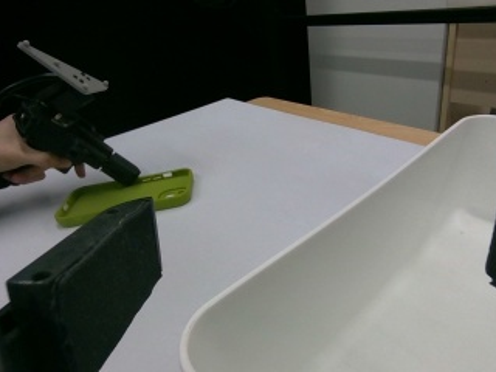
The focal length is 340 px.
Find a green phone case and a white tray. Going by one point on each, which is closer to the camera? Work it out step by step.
Green phone case: at (166, 186), depth ≈ 42.0 cm
White tray: at (374, 298), depth ≈ 23.5 cm
Depths: 23.5 < 42.0
Closer: white tray
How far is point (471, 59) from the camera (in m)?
1.321
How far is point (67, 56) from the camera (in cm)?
93.0
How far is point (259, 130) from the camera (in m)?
0.566
